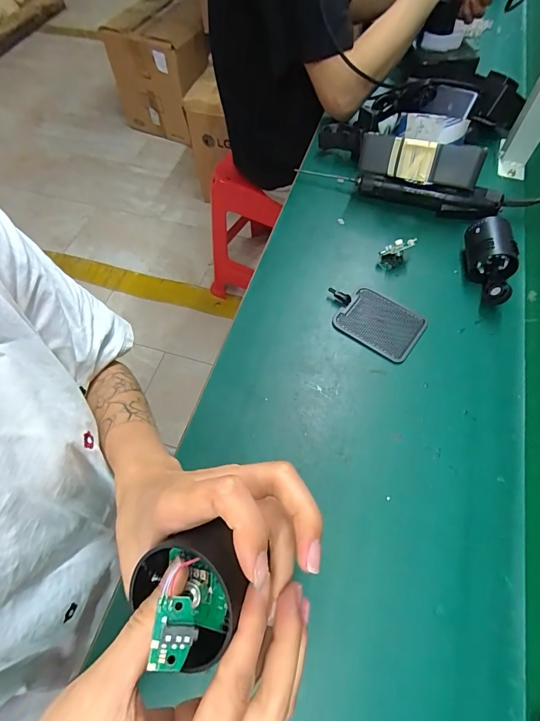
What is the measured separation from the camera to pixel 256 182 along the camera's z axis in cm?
105.2

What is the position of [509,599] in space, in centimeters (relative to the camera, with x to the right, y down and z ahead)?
(20.9, 20.8, 33.3)

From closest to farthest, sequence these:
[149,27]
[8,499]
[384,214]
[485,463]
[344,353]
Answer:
[8,499], [485,463], [344,353], [384,214], [149,27]

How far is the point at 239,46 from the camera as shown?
73.4 centimetres

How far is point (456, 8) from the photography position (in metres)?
0.70

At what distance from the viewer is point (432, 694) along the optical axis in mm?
305

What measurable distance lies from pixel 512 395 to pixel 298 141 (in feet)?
2.26

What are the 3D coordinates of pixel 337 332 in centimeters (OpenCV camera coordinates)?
(8.3, -3.4, 46.9)

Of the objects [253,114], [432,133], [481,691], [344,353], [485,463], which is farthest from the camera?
[253,114]

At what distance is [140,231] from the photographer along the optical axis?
1.69 m

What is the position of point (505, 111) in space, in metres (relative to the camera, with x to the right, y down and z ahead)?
(0.375, -0.397, 0.609)

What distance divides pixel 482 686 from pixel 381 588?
95 mm

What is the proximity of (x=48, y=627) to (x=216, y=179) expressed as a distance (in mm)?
1077

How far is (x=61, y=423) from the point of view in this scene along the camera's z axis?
265 millimetres

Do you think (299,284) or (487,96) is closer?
(299,284)

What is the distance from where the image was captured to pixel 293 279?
0.52 m

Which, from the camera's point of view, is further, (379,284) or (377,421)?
(379,284)

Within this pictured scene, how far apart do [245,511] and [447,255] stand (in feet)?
1.63

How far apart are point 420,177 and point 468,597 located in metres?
0.50

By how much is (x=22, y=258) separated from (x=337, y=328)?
1.082 ft

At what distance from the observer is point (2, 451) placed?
0.749 ft

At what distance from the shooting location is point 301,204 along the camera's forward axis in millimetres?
590

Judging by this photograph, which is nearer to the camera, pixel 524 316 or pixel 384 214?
pixel 524 316
